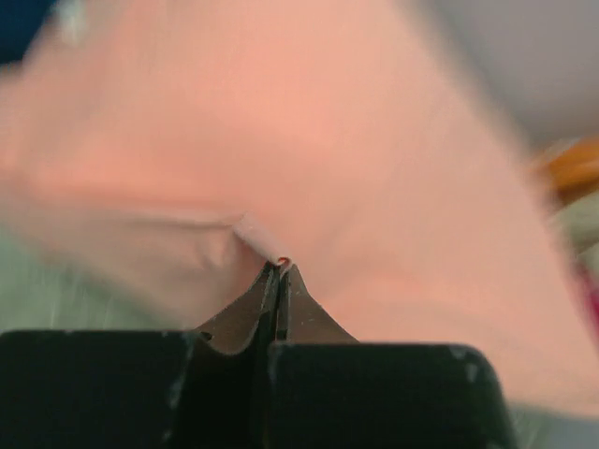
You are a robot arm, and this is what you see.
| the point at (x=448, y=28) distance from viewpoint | 50 centimetres |
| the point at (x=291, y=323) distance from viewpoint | 9 centimetres |
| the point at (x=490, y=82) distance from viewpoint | 57 centimetres |
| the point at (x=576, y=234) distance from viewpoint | 60 centimetres |
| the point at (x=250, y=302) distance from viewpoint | 10 centimetres |
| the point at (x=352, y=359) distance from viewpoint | 3 centimetres |
